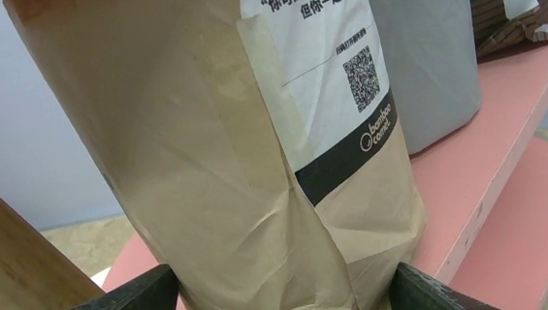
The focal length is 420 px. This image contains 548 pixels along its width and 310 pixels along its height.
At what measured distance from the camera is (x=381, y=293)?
0.130 metres

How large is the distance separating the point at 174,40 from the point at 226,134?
0.95 inches

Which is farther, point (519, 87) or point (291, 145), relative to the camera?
point (519, 87)

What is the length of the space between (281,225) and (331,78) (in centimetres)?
4.0

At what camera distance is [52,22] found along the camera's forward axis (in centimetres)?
9.4

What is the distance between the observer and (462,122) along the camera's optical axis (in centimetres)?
21.2

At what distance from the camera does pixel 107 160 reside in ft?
0.363

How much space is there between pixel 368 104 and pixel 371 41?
1.8cm

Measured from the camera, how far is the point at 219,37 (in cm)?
9.2

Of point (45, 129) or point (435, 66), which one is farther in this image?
point (45, 129)

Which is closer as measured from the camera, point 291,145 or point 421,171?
point 291,145

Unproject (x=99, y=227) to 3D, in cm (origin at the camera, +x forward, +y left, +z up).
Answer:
(67.3, 27.6, -11.5)

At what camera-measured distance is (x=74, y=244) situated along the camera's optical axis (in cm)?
66.4

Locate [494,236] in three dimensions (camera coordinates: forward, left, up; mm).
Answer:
(348, -187, -70)

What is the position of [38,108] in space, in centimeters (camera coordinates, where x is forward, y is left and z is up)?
(57.7, 31.7, 6.3)

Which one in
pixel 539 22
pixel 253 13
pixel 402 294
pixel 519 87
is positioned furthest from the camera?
pixel 539 22

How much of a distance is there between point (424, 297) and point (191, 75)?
81mm

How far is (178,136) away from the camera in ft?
0.338

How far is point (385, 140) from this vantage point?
12.6 centimetres

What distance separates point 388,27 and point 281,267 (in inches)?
4.19

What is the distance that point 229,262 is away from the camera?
11.5 centimetres

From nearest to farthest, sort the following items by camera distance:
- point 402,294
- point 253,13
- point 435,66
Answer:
point 253,13, point 402,294, point 435,66

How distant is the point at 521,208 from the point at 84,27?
37.7 centimetres
